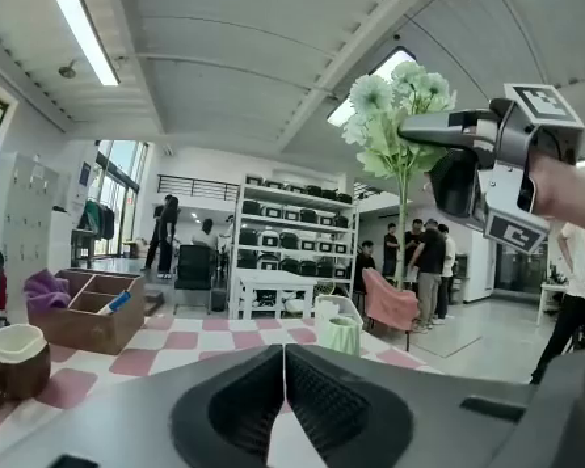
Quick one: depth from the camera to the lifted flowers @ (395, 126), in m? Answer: I'd estimate 0.212 m.
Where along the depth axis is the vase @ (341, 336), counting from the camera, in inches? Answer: 7.2 in or so.
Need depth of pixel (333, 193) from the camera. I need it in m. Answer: Its depth is about 3.341 m.
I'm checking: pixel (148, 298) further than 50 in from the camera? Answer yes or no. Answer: Yes
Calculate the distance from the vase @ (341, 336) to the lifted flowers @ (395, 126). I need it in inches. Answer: Close to 9.7 in.
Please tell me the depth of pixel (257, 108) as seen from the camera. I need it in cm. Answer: It's 247.3 cm away.
